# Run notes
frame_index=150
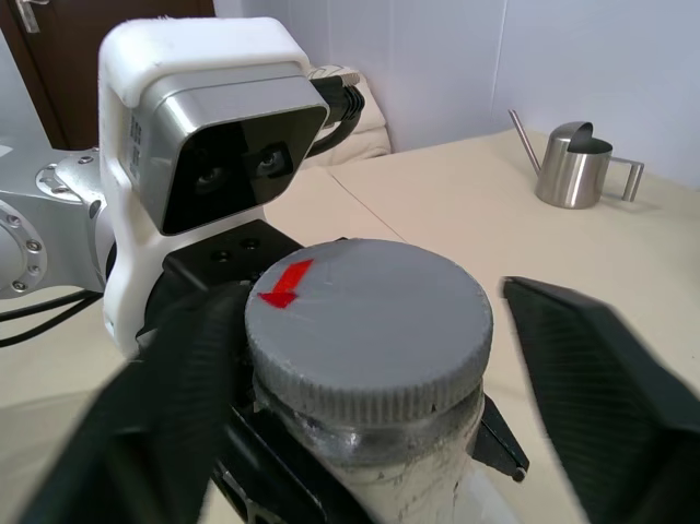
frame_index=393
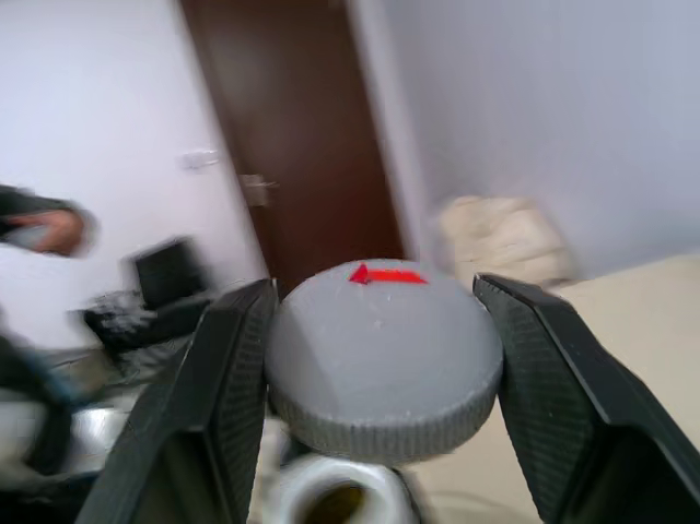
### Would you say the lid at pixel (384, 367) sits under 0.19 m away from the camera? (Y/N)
Y

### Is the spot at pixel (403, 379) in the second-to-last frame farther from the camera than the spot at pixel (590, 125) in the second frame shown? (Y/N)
N

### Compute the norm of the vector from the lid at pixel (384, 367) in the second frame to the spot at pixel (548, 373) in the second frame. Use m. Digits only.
0.027

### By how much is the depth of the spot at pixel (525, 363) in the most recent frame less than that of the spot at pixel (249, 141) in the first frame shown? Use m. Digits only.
0.021

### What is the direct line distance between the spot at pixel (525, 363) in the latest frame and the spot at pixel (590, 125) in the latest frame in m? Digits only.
0.938

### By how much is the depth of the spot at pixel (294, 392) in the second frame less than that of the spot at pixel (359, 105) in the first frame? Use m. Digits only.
0.056

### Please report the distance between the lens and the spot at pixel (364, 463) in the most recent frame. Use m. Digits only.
0.075

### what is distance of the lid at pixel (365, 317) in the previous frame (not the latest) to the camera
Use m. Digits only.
0.084

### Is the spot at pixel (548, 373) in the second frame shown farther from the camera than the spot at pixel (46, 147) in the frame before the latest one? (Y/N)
N

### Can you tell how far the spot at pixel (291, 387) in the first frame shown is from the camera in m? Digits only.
0.073

